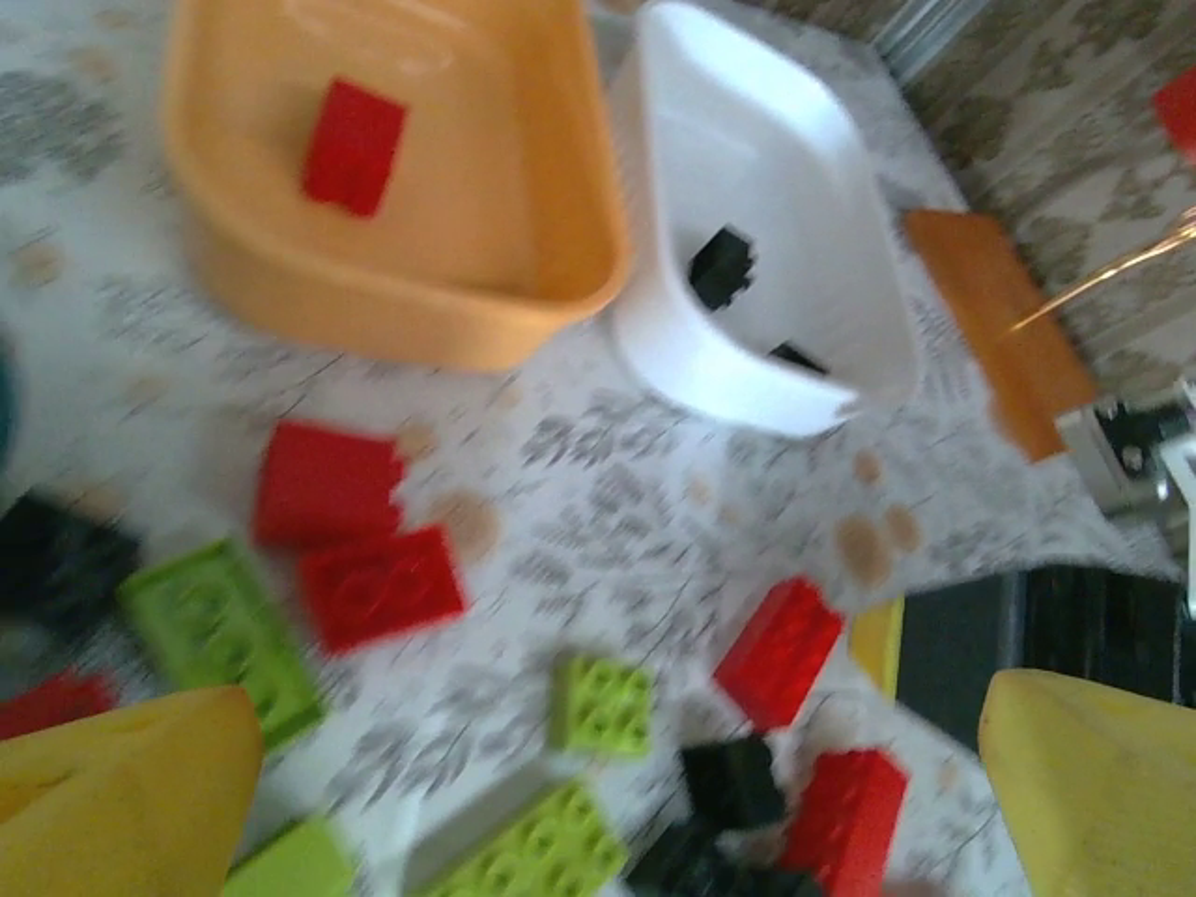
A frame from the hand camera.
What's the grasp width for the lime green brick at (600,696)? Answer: 3.5 centimetres
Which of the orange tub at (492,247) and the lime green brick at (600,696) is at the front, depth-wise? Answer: the lime green brick
